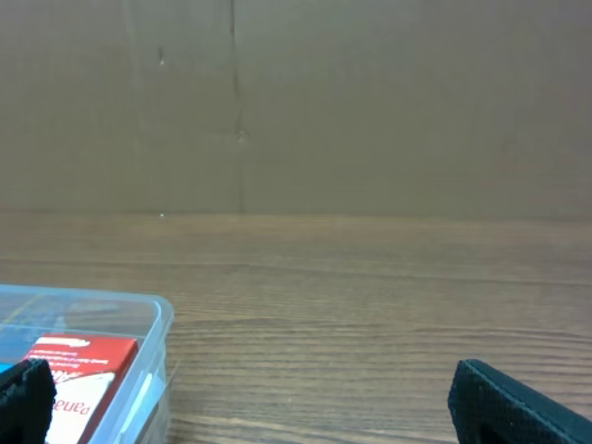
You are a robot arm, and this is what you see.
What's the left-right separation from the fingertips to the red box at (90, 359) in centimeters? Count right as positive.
-9.7
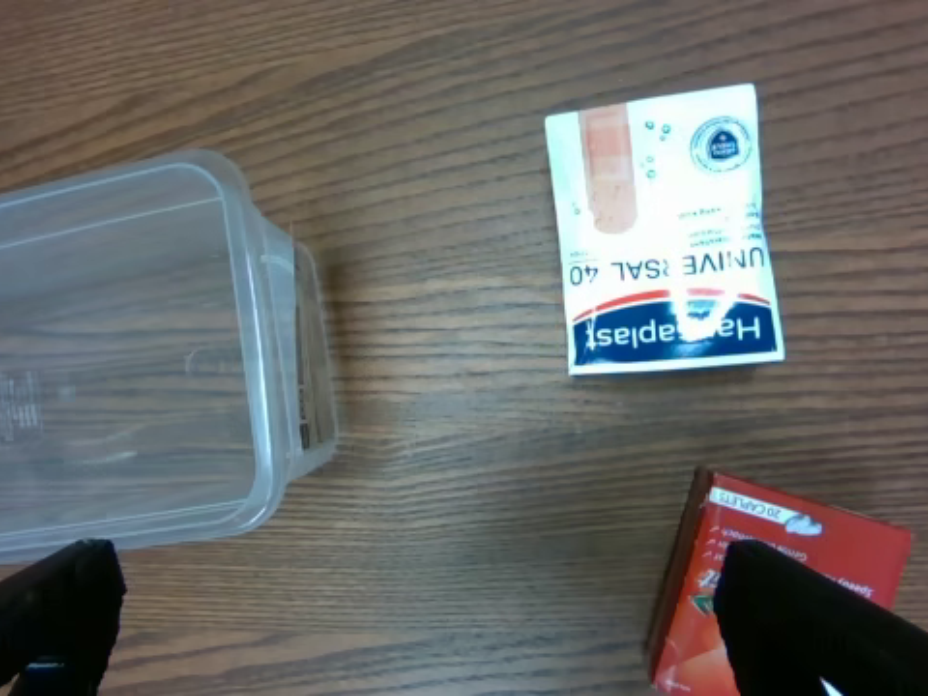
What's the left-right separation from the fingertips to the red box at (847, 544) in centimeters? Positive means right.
+15.8
